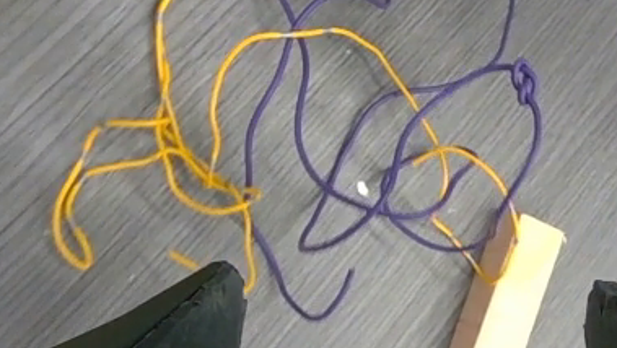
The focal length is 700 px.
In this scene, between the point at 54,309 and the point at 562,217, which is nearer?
the point at 54,309

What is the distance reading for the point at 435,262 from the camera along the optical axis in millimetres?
254

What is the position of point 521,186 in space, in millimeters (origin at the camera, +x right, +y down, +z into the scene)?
(84, 5, 268)

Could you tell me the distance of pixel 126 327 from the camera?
0.364ft

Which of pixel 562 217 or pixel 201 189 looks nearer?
pixel 201 189

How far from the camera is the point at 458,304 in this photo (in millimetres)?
259

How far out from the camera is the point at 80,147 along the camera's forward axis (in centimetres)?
20.6

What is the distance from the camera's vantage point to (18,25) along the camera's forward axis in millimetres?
198

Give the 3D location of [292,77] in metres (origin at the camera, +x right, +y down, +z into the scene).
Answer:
(-0.004, -0.030, 0.228)

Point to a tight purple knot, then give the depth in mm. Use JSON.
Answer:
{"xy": [523, 85], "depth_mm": 263}

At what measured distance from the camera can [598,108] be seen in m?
0.281

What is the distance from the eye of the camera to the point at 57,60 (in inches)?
7.95

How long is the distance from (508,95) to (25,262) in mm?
171

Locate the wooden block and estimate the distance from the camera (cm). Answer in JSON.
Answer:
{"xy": [502, 316], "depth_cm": 25.0}

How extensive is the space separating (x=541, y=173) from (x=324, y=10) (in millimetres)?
109

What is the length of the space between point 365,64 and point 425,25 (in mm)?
28

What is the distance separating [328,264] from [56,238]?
0.082m

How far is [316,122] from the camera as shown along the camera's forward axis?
0.760 ft

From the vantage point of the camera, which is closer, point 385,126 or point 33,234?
point 33,234
